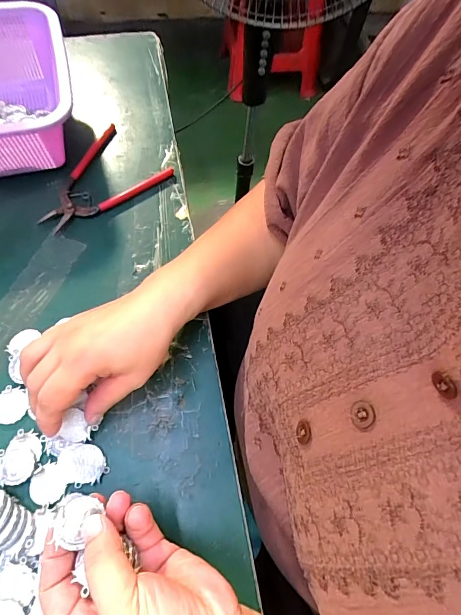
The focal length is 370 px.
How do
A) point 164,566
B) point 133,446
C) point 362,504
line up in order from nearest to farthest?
point 362,504 < point 164,566 < point 133,446

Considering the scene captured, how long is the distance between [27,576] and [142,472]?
0.096 m

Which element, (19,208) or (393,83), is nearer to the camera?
(393,83)

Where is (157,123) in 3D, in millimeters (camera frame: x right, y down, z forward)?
(-94, -237, 471)

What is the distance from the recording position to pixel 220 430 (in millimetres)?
309

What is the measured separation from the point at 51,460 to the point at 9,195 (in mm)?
283

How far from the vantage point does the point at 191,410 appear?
1.033ft

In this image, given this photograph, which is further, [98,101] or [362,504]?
[98,101]

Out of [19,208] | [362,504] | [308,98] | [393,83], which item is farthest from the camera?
[308,98]

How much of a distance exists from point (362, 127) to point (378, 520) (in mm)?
208

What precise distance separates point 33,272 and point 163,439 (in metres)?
0.212

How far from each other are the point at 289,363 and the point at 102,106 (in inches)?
17.55

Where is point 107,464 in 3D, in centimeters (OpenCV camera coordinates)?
(-9.9, 12.5, 29.2)

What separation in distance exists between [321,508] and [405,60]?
0.236 m

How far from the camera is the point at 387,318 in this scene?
0.185 metres

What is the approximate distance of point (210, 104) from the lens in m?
1.809

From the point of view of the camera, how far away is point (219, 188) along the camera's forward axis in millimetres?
1581

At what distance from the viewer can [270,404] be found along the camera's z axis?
0.796ft

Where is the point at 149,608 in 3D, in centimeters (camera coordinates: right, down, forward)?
(-3.9, 14.4, 17.5)

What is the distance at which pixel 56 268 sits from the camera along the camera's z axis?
0.371 meters

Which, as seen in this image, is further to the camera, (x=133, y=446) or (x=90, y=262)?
(x=90, y=262)

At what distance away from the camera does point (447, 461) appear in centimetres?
15.0

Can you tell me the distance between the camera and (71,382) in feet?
0.803
